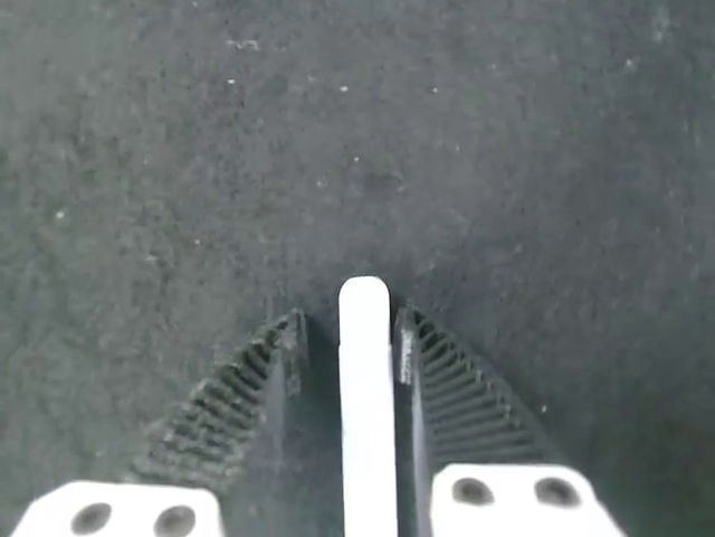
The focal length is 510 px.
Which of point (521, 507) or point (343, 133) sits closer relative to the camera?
point (521, 507)

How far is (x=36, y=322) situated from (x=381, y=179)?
87 millimetres

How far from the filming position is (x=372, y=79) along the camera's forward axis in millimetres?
115

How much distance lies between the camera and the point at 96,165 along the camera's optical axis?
11.6 centimetres

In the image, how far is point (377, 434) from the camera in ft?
0.370

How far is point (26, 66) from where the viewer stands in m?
0.114

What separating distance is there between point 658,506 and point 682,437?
18 millimetres

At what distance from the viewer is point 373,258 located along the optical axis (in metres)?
0.119

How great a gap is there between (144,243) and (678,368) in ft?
0.430

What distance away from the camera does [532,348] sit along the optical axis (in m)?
0.123

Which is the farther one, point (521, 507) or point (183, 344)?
point (183, 344)

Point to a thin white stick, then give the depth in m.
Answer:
[365,392], 0.113 m

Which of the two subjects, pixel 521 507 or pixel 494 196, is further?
pixel 494 196

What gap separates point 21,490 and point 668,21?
0.618ft

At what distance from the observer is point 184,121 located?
115 millimetres

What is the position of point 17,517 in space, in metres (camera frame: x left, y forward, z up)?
(0.082, 0.124, -0.062)

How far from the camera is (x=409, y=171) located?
11.7 cm

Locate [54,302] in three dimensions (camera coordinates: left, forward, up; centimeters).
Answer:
(6.9, 11.8, -0.9)
